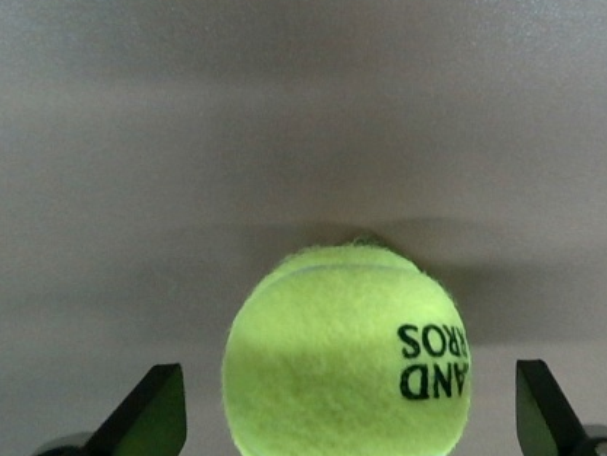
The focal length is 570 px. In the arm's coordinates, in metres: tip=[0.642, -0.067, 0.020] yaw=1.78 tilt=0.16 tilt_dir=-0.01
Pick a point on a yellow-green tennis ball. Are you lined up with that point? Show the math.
Yellow-green tennis ball: pixel (347, 376)
Where the gripper would land: (350, 372)
Offset right in the picture ~ 0.003 m
Offset up in the picture ~ 0.022 m
Picture right, in the arm's axes = (cos(yaw), sin(yaw)) = (cos(1.78), sin(1.78)) = (-0.208, 0.978)
Picture up, in the arm's axes = (-sin(yaw), cos(yaw)) = (-0.978, -0.208)
Move = offset right * picture right + offset up * picture up = 0.003 * (-0.208, 0.978) + 0.022 * (-0.978, -0.208) = (-0.022, -0.002) m
Goal = tip + move = (0.642, -0.067) + (-0.022, -0.002) = (0.620, -0.069) m
Length of the move = sqrt((-0.022)**2 + (-0.002)**2) = 0.022 m
Lined up (within 0.02 m)? 0.022 >= 0.02, so no
